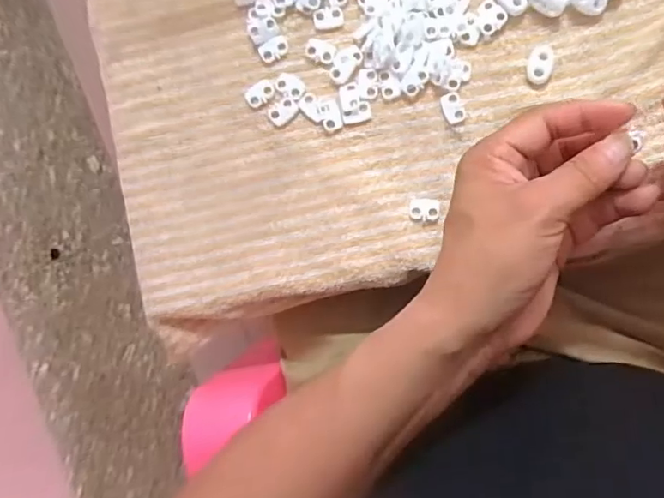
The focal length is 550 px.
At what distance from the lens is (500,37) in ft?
1.03

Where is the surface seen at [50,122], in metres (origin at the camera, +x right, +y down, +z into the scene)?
(-0.437, -0.209, 0.947)

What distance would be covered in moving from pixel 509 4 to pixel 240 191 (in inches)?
7.93

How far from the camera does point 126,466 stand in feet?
3.08

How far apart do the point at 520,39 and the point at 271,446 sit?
0.27 meters

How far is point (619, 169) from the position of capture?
24.4cm

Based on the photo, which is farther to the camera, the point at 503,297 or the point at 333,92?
the point at 333,92

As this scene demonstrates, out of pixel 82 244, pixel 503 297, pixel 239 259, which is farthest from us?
pixel 82 244

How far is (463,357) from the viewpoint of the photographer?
0.26m

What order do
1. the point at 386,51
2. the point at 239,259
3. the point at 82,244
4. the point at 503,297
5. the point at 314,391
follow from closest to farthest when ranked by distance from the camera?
the point at 503,297
the point at 314,391
the point at 386,51
the point at 239,259
the point at 82,244

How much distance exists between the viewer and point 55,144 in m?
0.95

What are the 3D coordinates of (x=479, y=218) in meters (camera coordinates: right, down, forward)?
(0.070, -0.015, 0.246)

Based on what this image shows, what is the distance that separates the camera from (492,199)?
9.65 inches

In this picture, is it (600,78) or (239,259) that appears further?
(239,259)

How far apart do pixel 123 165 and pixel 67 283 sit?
64.2cm

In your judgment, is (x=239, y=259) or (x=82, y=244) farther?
(x=82, y=244)

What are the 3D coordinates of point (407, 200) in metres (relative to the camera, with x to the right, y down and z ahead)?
(0.048, -0.031, 0.331)

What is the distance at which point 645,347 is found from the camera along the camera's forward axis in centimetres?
36.3

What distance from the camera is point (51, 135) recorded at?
3.114 feet

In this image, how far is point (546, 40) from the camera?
12.10 inches

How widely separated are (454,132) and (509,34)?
0.07 meters

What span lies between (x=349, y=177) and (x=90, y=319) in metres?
0.74

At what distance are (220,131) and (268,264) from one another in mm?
89
